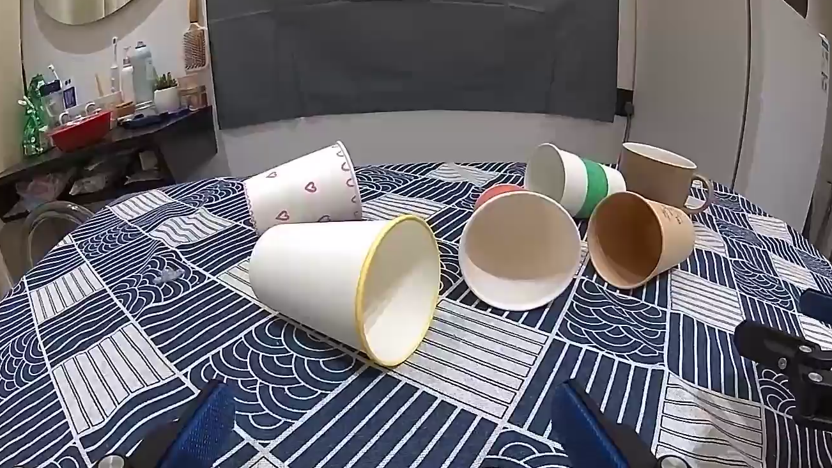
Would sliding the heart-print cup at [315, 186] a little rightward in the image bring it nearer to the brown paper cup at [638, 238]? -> yes
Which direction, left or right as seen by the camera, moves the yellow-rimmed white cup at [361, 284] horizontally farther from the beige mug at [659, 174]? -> left
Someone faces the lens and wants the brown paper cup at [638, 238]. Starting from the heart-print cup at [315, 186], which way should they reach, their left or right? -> left
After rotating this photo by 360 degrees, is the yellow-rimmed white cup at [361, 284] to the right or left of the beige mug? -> left
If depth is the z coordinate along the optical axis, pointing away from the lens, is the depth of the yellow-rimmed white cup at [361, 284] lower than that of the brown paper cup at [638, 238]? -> yes
